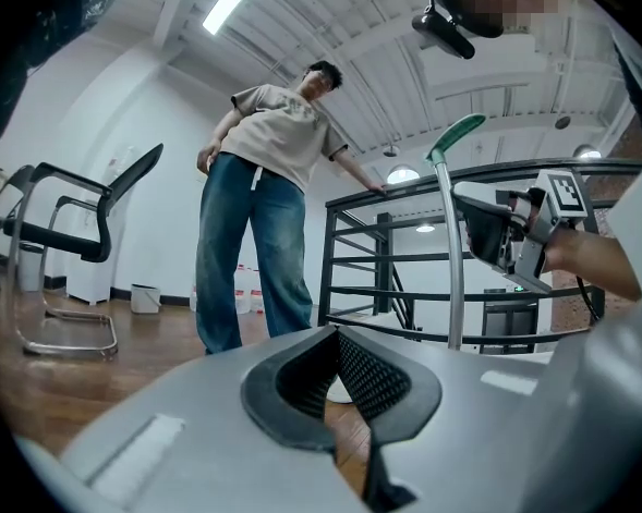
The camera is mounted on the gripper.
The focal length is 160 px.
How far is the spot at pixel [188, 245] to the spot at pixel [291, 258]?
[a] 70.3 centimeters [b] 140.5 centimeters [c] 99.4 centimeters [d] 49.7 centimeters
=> b
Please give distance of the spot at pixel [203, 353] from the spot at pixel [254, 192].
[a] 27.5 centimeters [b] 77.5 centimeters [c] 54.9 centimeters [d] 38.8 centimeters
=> b
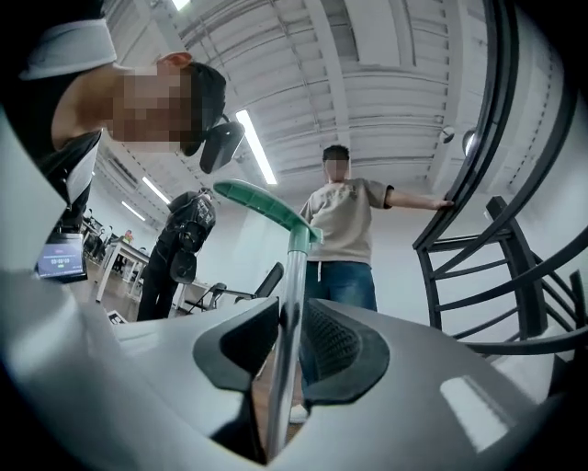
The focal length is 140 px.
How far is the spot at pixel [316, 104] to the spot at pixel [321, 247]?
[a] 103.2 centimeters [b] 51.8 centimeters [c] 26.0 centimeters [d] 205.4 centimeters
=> d
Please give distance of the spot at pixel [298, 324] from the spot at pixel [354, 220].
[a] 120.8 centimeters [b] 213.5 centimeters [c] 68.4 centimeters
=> c
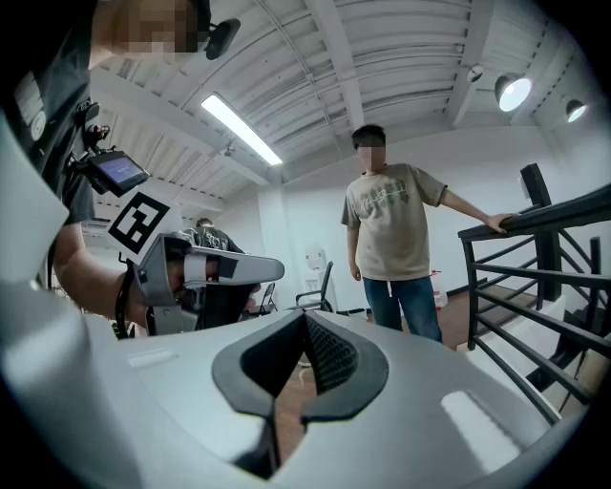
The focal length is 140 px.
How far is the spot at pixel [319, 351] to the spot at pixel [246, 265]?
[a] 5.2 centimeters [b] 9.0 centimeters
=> b
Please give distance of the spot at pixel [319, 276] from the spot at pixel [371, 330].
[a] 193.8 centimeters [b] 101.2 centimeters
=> a
